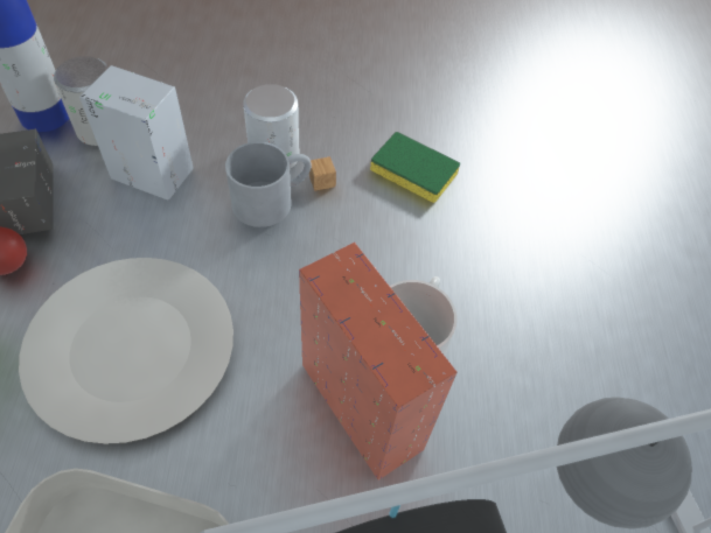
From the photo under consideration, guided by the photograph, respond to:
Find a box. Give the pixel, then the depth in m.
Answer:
(370, 358), 0.558 m

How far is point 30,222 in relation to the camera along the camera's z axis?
851mm

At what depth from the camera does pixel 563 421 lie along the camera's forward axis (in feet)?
2.478

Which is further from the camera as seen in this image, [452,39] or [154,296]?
[452,39]

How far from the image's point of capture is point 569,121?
1047 mm

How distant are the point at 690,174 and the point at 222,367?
2.496ft

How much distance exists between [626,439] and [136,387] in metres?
0.621

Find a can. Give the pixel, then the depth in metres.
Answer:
(272, 118), 0.860 metres

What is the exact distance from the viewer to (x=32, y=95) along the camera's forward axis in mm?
917

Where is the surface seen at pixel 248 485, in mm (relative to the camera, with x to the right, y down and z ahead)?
(-116, 237, 695)

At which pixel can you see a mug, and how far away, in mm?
(262, 172), 919 mm

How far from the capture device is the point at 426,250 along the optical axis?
886 millimetres

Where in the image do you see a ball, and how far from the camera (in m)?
(628, 474), 0.263 m

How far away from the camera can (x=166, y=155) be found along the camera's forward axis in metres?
0.862

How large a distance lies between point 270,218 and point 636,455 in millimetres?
676

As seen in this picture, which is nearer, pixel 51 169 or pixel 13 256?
pixel 13 256

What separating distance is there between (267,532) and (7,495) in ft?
1.920

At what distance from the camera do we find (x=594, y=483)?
0.270 m

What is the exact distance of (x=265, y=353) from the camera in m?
0.785

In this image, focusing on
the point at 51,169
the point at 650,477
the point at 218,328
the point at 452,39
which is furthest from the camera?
the point at 452,39

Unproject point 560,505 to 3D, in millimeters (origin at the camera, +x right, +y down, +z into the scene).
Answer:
(224, 261, 701)
